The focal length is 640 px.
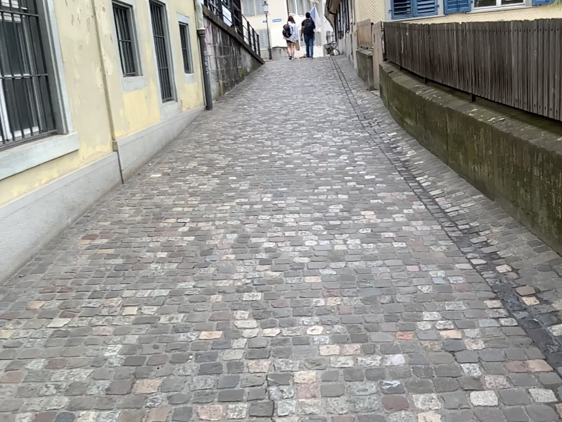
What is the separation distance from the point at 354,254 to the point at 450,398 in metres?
1.61

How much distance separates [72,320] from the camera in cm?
330

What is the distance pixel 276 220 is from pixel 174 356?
199 centimetres

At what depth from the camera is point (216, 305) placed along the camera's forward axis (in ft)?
11.1

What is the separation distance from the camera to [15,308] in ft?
11.4

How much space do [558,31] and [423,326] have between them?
6.06ft

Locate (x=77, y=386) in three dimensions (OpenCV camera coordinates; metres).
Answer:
(-0.84, 0.72, 2.69)

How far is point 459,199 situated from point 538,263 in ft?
4.73

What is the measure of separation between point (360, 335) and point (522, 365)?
2.35 ft

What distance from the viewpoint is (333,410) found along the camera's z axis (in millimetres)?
2427

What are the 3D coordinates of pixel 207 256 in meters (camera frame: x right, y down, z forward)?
(-0.47, 0.29, 4.08)

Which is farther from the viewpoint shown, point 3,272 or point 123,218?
point 123,218

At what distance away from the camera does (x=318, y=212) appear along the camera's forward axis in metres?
4.92

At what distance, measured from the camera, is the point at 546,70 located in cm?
374

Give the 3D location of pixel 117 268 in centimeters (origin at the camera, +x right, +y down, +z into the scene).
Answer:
(-100, 36, 396)

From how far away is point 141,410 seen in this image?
2503 mm

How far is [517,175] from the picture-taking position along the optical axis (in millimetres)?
4155

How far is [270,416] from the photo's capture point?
95.1 inches

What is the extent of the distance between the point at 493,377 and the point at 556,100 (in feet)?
6.10

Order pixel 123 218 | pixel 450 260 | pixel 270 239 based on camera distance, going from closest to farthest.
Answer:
pixel 450 260
pixel 270 239
pixel 123 218

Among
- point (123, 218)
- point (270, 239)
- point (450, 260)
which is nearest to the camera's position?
point (450, 260)

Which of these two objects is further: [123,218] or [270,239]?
[123,218]
